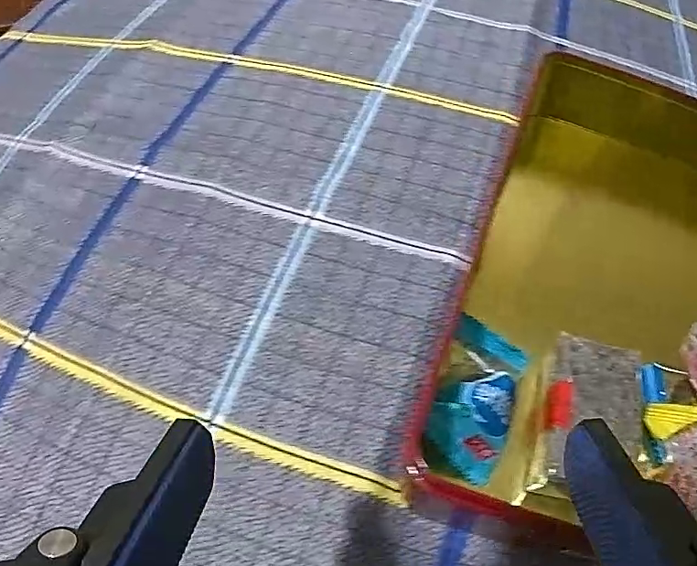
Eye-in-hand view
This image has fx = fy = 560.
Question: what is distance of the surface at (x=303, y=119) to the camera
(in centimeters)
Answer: approx. 30.8 cm

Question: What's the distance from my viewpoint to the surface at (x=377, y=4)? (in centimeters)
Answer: approx. 38.1 cm

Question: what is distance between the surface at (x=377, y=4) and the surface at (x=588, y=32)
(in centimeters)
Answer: approx. 16.2 cm

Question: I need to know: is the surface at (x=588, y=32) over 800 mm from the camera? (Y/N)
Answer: N

